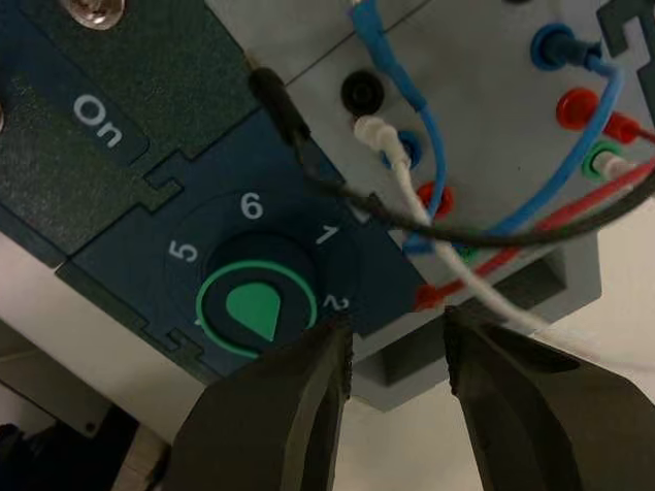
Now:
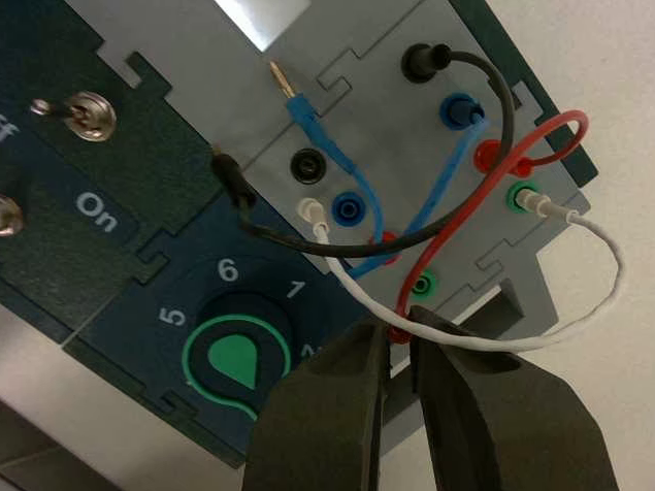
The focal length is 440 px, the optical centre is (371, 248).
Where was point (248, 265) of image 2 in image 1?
[274, 202]
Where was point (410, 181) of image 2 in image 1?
[478, 125]
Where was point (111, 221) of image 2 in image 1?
[115, 134]
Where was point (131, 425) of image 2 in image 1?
[123, 344]
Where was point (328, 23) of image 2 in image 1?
out of view
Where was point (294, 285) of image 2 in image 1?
[325, 230]
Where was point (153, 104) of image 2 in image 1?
out of view
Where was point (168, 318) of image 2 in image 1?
[178, 252]
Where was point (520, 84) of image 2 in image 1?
[634, 20]
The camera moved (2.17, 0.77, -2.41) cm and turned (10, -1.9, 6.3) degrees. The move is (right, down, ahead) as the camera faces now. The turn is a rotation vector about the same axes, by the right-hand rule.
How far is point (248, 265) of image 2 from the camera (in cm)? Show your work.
In image 1: (274, 202)
Lens distortion: small
With the camera's turn undone = (274, 202) rotated by (-10, 1.9, -6.3) degrees = (289, 289)
Disparity in x = 289 − 248 = 41 px
Pixels from centre = 289 − 371 = -82 px
Depth = (focal length × move right − pixels from centre × move ahead) / disparity = (440 × 2.17 − (-82) × (-2.41)) / 41 = (954.8 − 197.62) / 41 = 757.18 / 41 = 18.5 cm
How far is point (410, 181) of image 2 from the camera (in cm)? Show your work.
In image 1: (478, 125)
Lens distortion: small
With the camera's turn undone = (478, 125) rotated by (-10, 1.9, -6.3) degrees = (480, 193)
Disparity in x = 480 − 410 = 70 px
Pixels from centre = 480 − 371 = 109 px
Depth = (focal length × move right − pixels from centre × move ahead) / disparity = (440 × 2.17 − 109 × (-2.41)) / 70 = (954.8 − (-262.69)) / 70 = 1217.49 / 70 = 17.4 cm
